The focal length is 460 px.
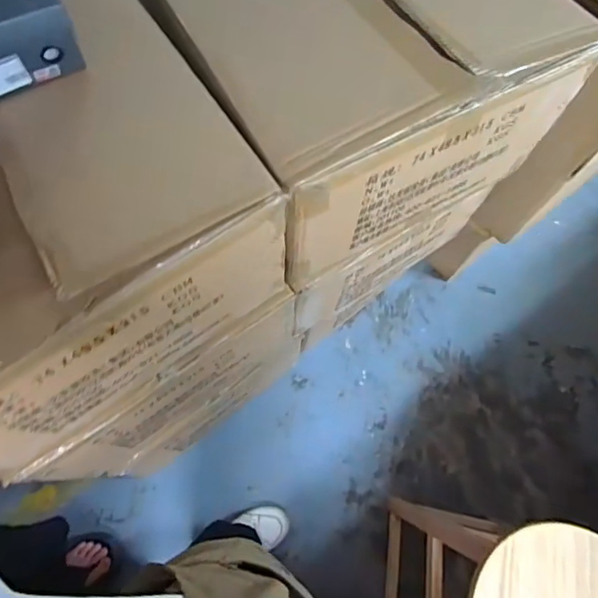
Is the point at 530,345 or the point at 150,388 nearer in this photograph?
the point at 150,388

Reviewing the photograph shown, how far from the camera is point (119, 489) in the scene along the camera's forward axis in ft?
4.155

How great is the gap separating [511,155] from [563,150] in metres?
0.194

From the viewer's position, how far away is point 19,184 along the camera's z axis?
0.476 metres

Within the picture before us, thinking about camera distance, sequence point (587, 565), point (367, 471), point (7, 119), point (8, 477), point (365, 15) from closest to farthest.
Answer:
1. point (7, 119)
2. point (365, 15)
3. point (8, 477)
4. point (587, 565)
5. point (367, 471)

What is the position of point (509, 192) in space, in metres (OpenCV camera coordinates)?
(0.469, -0.246, 1.047)

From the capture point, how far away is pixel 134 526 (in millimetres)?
1248

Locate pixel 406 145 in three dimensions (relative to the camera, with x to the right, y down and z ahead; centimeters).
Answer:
(13.0, -18.9, 54.9)

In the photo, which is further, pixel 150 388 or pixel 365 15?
pixel 150 388

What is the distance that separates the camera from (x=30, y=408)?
1.748 feet

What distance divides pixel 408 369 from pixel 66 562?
96.1 centimetres

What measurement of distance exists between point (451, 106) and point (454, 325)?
1.029m

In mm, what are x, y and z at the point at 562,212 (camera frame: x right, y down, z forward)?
(909, -317, 1648)

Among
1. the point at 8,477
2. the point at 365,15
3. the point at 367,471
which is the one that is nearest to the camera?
the point at 365,15

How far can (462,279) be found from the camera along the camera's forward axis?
1528mm

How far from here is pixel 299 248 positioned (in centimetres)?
67.1

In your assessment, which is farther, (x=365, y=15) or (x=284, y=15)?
(x=284, y=15)

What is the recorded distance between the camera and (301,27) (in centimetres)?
68.5

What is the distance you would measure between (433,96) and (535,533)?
624 millimetres

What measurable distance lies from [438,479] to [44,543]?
945 mm

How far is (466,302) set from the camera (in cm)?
150.8

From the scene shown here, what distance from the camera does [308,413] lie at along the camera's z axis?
4.472 feet

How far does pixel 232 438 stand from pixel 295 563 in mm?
312
